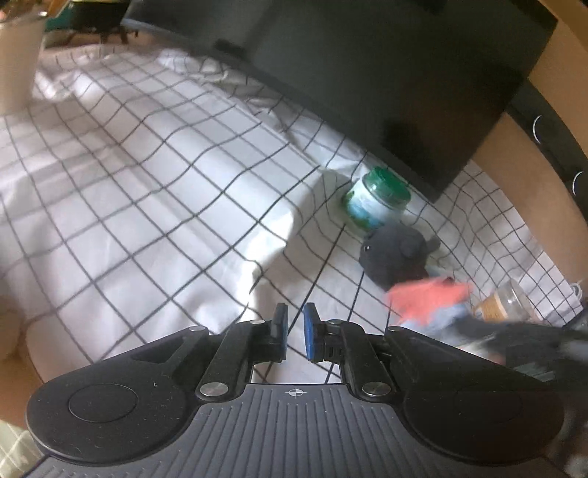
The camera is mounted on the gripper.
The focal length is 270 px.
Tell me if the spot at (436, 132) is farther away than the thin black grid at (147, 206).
yes
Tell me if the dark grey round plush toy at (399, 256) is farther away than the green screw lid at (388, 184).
no
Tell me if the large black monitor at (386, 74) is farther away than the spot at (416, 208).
no
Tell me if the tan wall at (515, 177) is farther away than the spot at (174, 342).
yes
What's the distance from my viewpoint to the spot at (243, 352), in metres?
0.077 metres
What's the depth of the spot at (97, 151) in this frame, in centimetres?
23.7 centimetres
